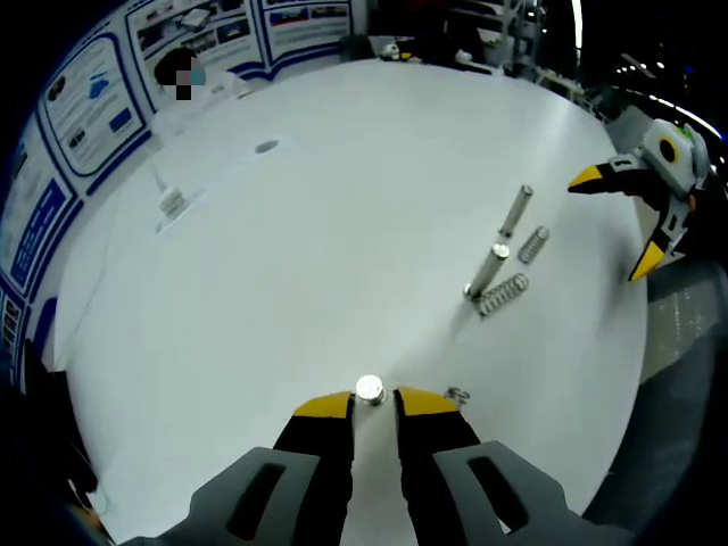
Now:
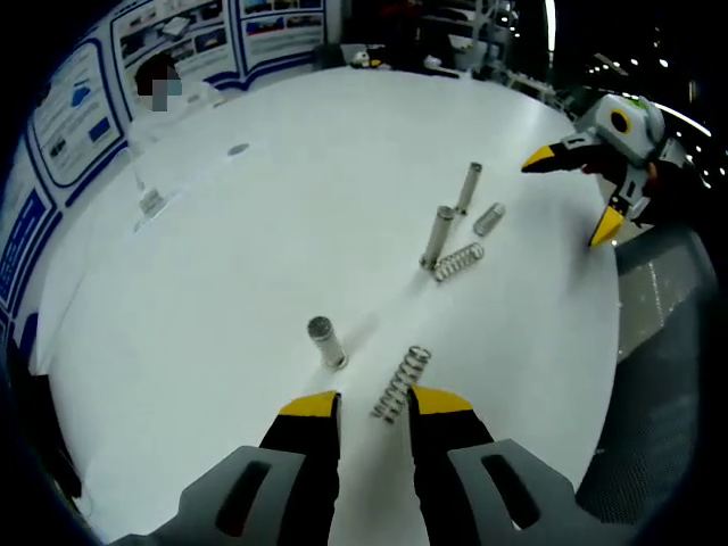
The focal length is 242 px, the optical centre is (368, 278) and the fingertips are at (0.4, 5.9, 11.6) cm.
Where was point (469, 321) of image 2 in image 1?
[509, 357]
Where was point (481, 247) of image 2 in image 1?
[526, 278]
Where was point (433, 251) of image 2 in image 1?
[480, 284]
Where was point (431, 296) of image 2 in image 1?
[475, 331]
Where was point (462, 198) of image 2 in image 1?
[508, 222]
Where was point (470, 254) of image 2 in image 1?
[514, 286]
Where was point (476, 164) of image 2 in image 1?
[526, 187]
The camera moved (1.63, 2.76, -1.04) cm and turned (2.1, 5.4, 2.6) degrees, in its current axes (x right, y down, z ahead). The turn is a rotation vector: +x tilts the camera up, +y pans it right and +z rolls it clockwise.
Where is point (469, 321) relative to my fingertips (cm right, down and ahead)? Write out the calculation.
Same point in image 1: (509, 357)
Lens distortion: too large to triangulate
Depth by eye ≈ 16.8 cm
Right of the camera ≈ 7.5 cm
Down from the camera ≈ 3.2 cm
From the fingertips = (right, down, depth) - fingertips = (7.5, 3.2, 16.8) - (0.4, 5.9, 11.6) = (7.1, -2.7, 5.2) cm
If I closed now, would that point be between the fingertips? no
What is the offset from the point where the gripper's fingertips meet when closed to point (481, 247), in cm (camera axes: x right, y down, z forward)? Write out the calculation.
Same point in image 1: (526, 278)
Lens distortion: large, but it has little effect on this depth
With the camera's turn undone = (526, 278) rotated by (-2.1, -5.4, -2.6) degrees = (495, 280)
Parallax in y = 280 - 247 = 33 px
Pixels from centre = 280 - 278 = 2 px
Depth = (focal length · move down - pixels from centre · move ahead) / parallax = (242 · 2.76 - 2 · (-1.04)) / 33 = (667.92 - (-2.08)) / 33 = 670 / 33 = 20.3 cm
Right of the camera ≈ 10.4 cm
Down from the camera ≈ -2.9 cm
From the fingertips = (right, down, depth) - fingertips = (10.4, -2.9, 20.3) - (0.4, 5.9, 11.6) = (10.0, -8.8, 8.7) cm
If I closed now, would that point be between the fingertips? no
